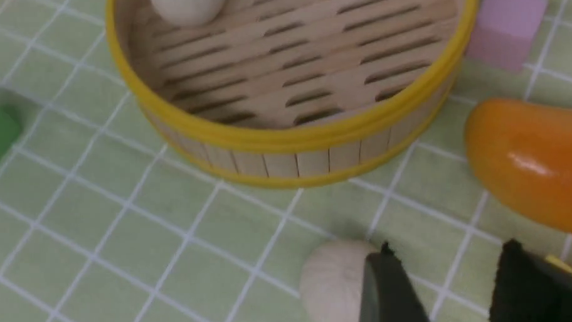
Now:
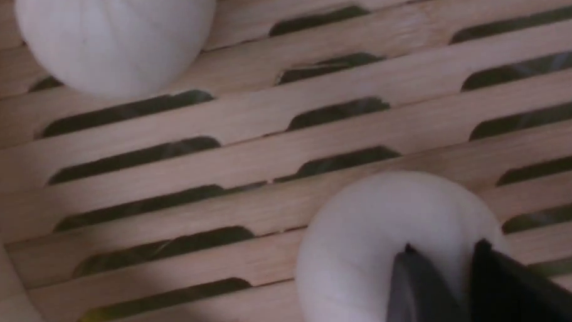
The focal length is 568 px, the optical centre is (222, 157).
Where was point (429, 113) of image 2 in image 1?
[323, 23]
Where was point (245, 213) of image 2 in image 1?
[245, 70]
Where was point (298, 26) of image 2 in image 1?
[266, 3]
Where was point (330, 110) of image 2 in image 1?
[281, 30]
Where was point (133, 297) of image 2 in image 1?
[195, 112]
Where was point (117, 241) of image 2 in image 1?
[188, 90]
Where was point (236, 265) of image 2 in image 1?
[242, 92]
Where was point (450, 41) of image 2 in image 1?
out of view
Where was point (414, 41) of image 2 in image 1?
[316, 1]
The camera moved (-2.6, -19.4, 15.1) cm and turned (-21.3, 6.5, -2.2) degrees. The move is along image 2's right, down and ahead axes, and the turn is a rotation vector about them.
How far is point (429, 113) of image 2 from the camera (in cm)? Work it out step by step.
In image 1: (323, 23)
Lens distortion: small
Without the rotation = (323, 23) rotated by (21.3, -6.5, 2.2) degrees = (279, -226)
Disparity in y = -226 - 113 = -339 px
Pixels from centre = -226 - 157 = -383 px
Depth = (focal length · move down - pixels from centre · move ahead) / disparity = (568 · (-19.4) - (-383) · 15.1) / (-339) = (-11019.2 - (-5783.3)) / (-339) = -5235.9 / (-339) = 15.4 cm
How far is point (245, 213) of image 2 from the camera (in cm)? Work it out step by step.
In image 1: (245, 70)
Lens distortion: small
Without the rotation = (245, 70) rotated by (21.3, -6.5, 2.2) degrees = (187, -172)
Disparity in y = -172 - 213 = -385 px
Pixels from centre = -172 - 157 = -329 px
Depth = (focal length · move down - pixels from centre · move ahead) / disparity = (568 · (-19.4) - (-329) · 15.1) / (-385) = (-11019.2 - (-4967.9)) / (-385) = -6051.3 / (-385) = 15.7 cm
